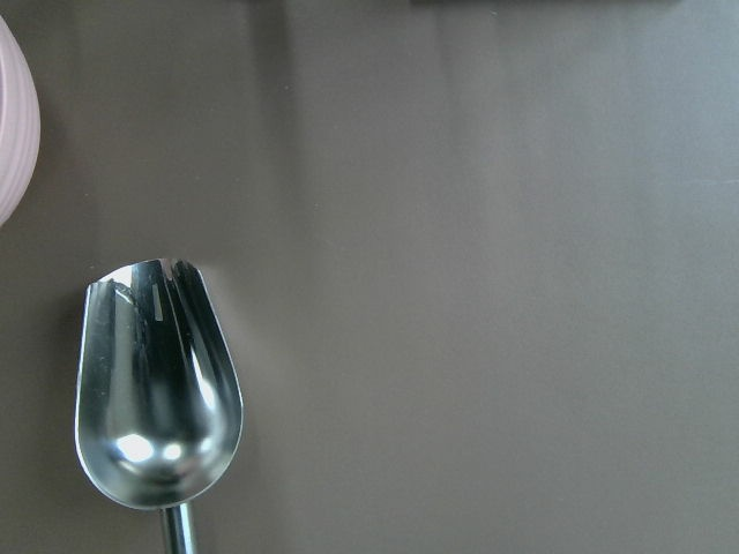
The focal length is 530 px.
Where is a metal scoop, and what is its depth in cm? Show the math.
Position in the image: (157, 418)
Opposite edges: (158, 260), (158, 508)
Span in pixels = 508 - 260 = 248 px
True span: about 14.5 cm
Depth = focal length * true span / span in pixels = 530 * 14.5 / 248 = 31.0 cm
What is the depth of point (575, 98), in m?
0.358
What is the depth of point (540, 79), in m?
0.356
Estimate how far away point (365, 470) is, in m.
0.353
